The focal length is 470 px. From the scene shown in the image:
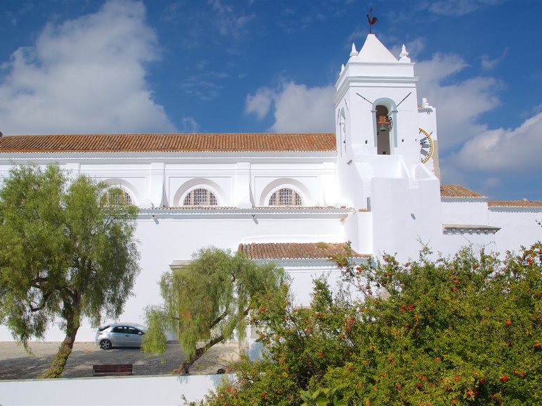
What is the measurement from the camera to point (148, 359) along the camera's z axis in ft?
54.0

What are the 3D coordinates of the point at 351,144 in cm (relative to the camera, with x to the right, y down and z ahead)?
(347, -254, 2062)

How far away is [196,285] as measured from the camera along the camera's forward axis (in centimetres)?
1242

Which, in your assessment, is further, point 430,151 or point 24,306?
point 430,151

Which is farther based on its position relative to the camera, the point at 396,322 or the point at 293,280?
the point at 293,280

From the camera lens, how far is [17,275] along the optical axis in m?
11.6

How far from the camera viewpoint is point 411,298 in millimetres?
10043

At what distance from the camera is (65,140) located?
23048 millimetres

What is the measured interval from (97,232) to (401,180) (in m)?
12.0

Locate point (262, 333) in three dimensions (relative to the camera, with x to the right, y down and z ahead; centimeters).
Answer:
(-21, 298, 1062)

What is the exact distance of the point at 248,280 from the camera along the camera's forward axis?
13.1 m

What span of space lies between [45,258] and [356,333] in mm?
8123

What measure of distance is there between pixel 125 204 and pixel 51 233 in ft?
12.0

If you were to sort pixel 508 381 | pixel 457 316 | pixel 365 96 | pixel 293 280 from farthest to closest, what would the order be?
pixel 365 96 → pixel 293 280 → pixel 457 316 → pixel 508 381

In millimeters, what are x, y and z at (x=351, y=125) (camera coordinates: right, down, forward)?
(3507, -3378, 20687)

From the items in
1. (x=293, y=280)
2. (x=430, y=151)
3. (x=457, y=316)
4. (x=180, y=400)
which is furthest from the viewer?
(x=430, y=151)

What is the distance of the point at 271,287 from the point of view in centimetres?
1304

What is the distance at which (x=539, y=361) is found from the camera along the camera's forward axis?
7.65 m

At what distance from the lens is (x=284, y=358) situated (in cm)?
1009

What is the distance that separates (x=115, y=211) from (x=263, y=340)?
624 centimetres

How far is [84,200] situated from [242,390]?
6675 mm

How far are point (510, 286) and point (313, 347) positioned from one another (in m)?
4.20

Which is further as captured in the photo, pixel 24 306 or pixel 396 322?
pixel 24 306
